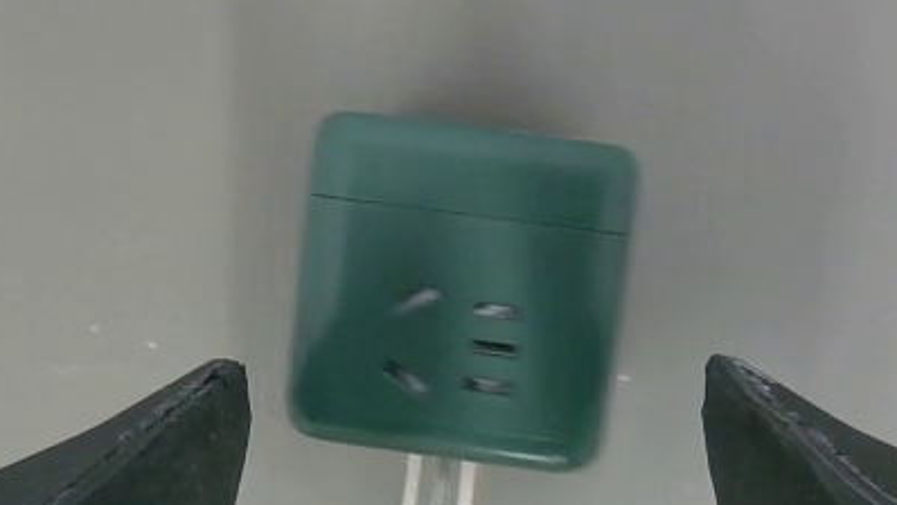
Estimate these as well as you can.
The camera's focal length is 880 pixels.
<question>Can you estimate how wide the plug at column 463, row 260 actually is?</question>
<answer>0.058 m</answer>
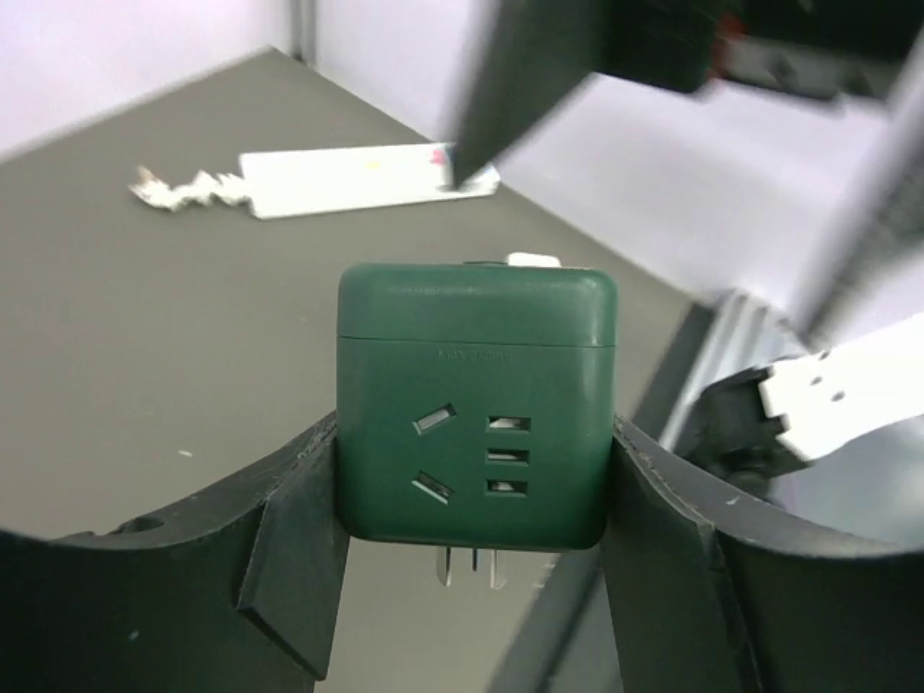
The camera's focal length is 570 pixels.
<question>Can you estimate how wide the green plug cube at column 477, row 368 actually is?</question>
<answer>0.053 m</answer>
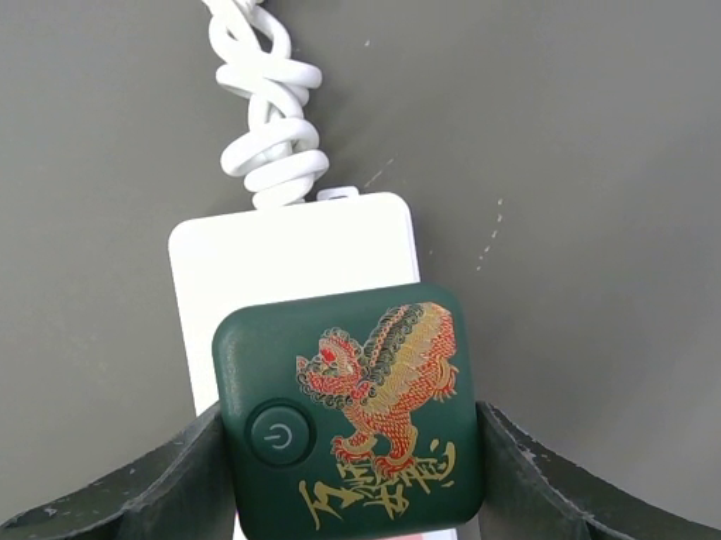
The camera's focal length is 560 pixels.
<question>Can you estimate how wide the round power button at column 280, row 429 actually is?</question>
<answer>0.013 m</answer>
